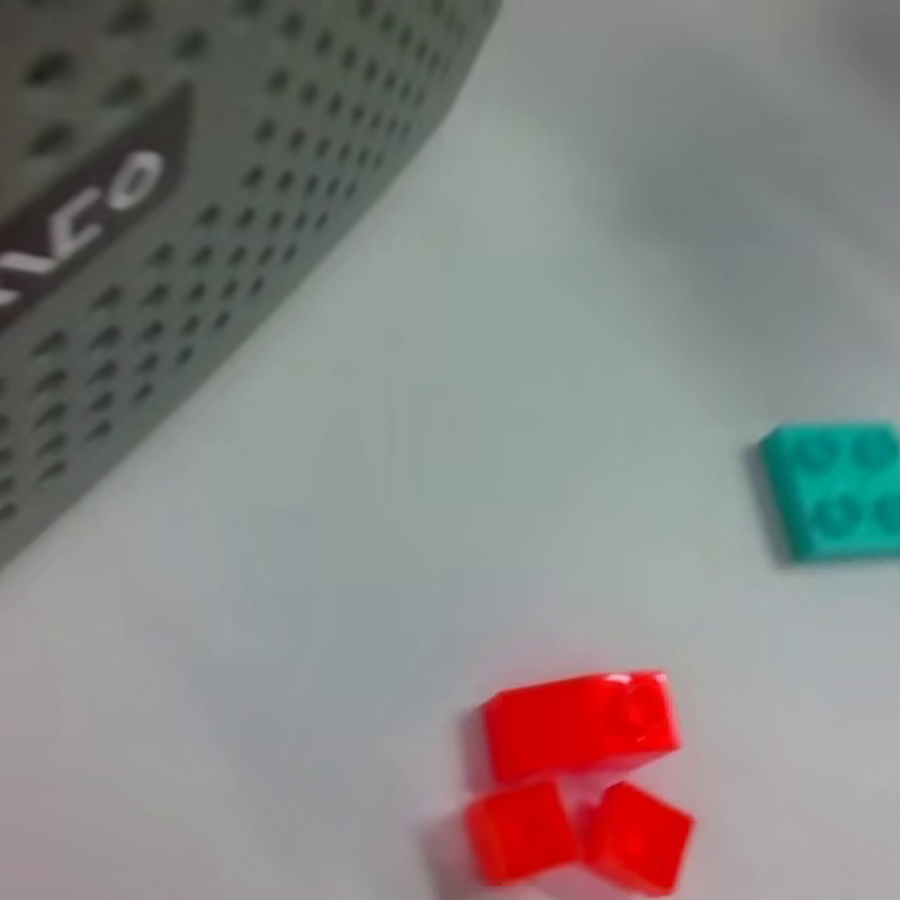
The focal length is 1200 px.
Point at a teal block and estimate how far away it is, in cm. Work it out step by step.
Position in the image: (849, 503)
Edges: (827, 425), (867, 556)
Size in the image = √((867 − 827)² + (556 − 425)²) = 137 px
Real size ≈ 3.2 cm
Depth = focal length × real size ÷ size in the image = 1200 × 3.2 ÷ 137 = 28.0 cm
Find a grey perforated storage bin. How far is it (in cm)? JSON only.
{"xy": [68, 196], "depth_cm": 13.4}
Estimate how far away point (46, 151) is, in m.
0.123
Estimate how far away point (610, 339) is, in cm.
28.7
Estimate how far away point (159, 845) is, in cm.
21.4
